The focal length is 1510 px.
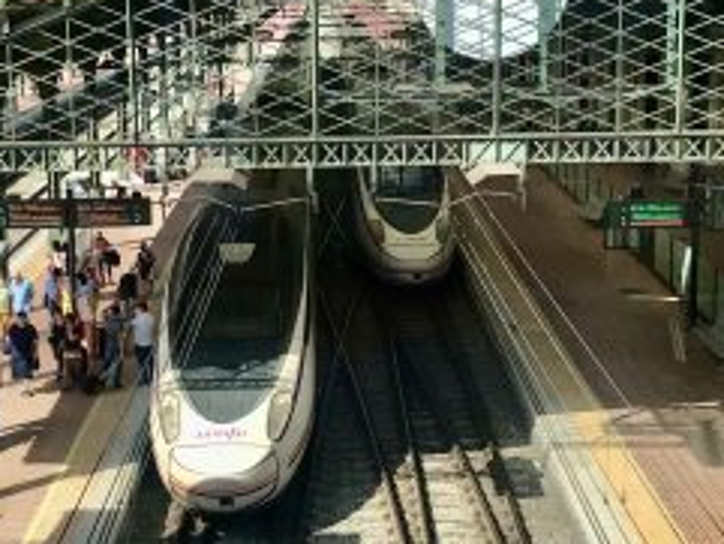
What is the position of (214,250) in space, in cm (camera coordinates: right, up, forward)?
(-157, 22, 1601)

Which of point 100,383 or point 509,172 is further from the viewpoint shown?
point 509,172

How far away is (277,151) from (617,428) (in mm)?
4472

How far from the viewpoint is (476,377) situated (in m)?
19.2

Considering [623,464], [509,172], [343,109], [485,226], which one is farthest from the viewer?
[509,172]

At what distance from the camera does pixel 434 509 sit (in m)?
14.5

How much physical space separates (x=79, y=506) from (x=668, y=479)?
5.30 metres

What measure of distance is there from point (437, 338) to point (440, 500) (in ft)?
21.9

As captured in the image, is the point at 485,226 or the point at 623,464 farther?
the point at 485,226

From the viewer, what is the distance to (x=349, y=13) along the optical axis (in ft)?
56.1

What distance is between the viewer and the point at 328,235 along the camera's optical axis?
25503mm

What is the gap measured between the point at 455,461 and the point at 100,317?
7.26m

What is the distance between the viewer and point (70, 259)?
18.7m

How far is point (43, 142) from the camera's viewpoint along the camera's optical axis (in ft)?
46.1

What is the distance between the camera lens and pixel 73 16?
1445 centimetres

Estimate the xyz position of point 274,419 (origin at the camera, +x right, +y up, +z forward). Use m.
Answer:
(-0.76, -1.28, 13.13)

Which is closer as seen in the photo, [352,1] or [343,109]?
[352,1]

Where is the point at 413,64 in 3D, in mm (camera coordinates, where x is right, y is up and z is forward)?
(605, 2459, 17805)

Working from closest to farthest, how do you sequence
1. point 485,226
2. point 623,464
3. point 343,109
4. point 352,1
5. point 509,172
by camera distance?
point 623,464 < point 352,1 < point 343,109 < point 485,226 < point 509,172

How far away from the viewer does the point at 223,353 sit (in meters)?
14.0

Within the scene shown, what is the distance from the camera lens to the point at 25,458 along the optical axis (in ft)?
48.1

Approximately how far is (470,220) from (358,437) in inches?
468

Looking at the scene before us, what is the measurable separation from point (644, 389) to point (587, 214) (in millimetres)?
12746
